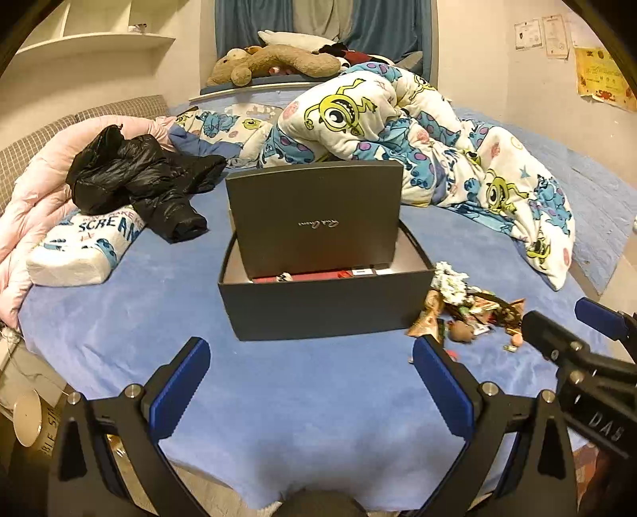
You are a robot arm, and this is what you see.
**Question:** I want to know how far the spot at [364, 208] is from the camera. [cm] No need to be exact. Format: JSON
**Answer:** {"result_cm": 43}

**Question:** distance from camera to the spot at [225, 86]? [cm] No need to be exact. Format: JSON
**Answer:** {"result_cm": 115}

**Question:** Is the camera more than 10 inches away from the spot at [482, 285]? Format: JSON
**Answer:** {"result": true}

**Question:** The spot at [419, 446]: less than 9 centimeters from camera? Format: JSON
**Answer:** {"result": false}

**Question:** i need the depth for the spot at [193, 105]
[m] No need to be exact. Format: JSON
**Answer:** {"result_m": 1.26}

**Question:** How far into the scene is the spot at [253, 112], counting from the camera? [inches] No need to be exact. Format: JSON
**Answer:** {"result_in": 50}

